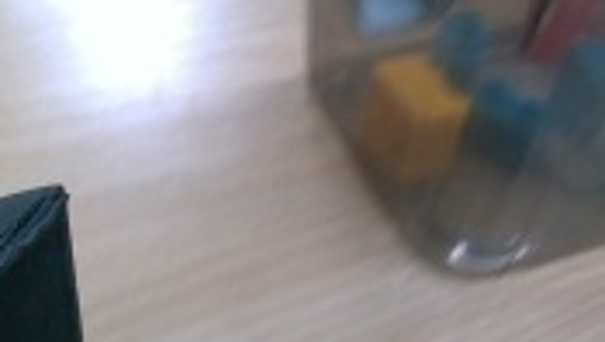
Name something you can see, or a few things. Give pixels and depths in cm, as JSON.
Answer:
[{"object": "bin", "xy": [596, 53], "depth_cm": 16.3}]

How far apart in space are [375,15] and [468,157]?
0.058m

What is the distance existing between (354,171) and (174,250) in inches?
2.83

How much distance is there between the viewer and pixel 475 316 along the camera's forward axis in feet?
0.768

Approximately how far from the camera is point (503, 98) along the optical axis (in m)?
0.177

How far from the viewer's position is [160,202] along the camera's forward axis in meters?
0.255

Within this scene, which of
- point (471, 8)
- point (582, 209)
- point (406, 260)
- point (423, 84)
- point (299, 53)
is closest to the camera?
point (471, 8)

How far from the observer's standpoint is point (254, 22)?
33.1 centimetres

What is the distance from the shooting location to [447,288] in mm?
241

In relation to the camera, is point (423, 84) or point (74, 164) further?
point (74, 164)

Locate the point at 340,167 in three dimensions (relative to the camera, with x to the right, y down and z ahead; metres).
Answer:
(0.014, -0.001, 0.274)

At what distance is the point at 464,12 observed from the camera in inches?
6.47

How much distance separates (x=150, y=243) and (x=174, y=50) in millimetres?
100

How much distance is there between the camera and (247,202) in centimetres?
25.9

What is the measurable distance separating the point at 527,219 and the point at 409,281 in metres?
0.044

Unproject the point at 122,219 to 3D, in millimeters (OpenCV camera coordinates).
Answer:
(-58, 16, 248)

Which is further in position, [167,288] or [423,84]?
[167,288]

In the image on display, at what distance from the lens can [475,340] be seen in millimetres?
228
